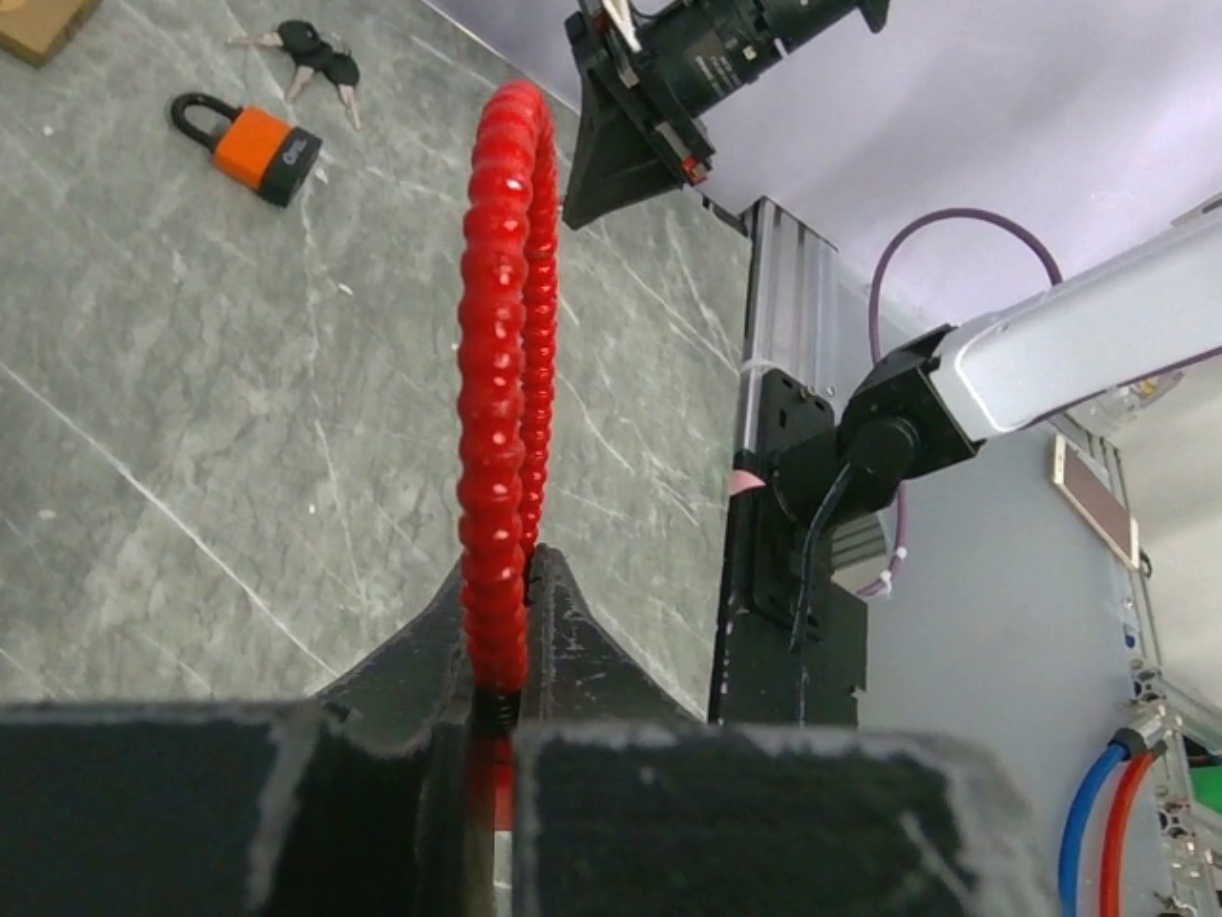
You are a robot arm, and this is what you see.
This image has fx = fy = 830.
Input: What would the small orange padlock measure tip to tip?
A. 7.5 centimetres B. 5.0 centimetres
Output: A
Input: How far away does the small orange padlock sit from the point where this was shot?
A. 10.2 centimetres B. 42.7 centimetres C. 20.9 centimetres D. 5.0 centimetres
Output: B
